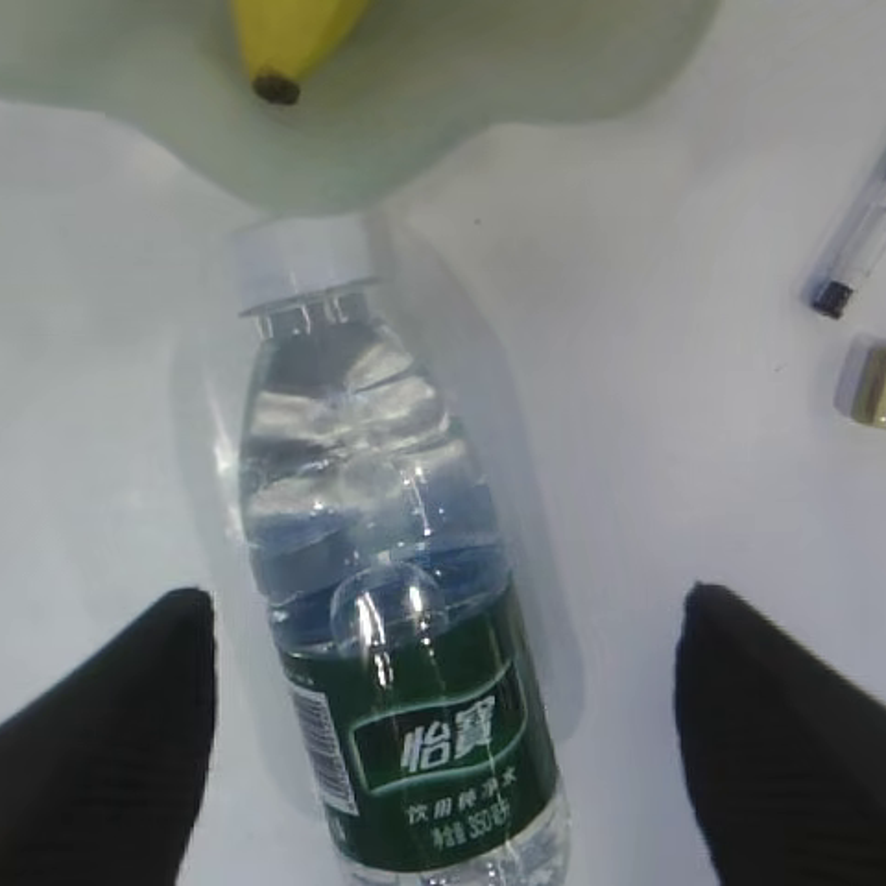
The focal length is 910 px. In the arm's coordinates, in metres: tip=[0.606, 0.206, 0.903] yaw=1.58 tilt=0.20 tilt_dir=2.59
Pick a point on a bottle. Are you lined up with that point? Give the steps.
Bottle: at (383, 573)
Going straight down, the gripper lands at: (403, 480)
Gap right in the picture ≈ -0.005 m
Gap up in the picture ≈ -0.018 m
Picture right, in the arm's axes = (cos(yaw), sin(yaw)) = (cos(1.58), sin(1.58)) = (-0.009, 1.000)
Picture up, in the arm's axes = (-sin(yaw), cos(yaw)) = (-1.000, -0.009)
Move = gap right * picture right + gap up * picture up = -0.005 * (-0.009, 1.000) + (-0.018) * (-1.000, -0.009) = (0.018, -0.005) m
Goal = tip + move = (0.606, 0.206) + (0.018, -0.005) = (0.624, 0.201) m
Distance to move = sqrt(0.018^2 + (-0.005)^2) = 0.019 m
Lined up (within 0.02 m)? 0.019 < 0.02, so yes
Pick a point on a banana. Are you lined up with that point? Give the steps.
Banana: at (288, 37)
Going straight down, the gripper lands at: (403, 480)
Gap right in the picture ≈ -0.023 m
Gap up in the picture ≈ 0.094 m
Picture right, in the arm's axes = (cos(yaw), sin(yaw)) = (cos(1.58), sin(1.58)) = (-0.009, 1.000)
Picture up, in the arm's axes = (-sin(yaw), cos(yaw)) = (-1.000, -0.009)
Move = gap right * picture right + gap up * picture up = -0.023 * (-0.009, 1.000) + 0.094 * (-1.000, -0.009) = (-0.094, -0.024) m
Goal = tip + move = (0.606, 0.206) + (-0.094, -0.024) = (0.512, 0.182) m
Distance to move = sqrt((-0.094)^2 + (-0.024)^2) = 0.097 m
Lined up (within 0.02 m)? 0.097 >= 0.02, so no
